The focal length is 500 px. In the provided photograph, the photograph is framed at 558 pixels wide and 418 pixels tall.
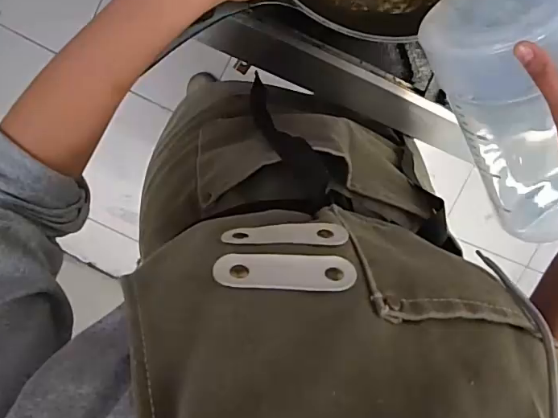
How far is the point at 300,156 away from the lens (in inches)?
15.37

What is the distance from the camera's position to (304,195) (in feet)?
1.278

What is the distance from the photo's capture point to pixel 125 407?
0.588ft

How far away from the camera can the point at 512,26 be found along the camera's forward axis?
282mm

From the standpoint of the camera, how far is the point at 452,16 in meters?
0.351

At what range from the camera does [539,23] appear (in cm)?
27.7

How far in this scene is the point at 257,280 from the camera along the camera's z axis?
220 millimetres
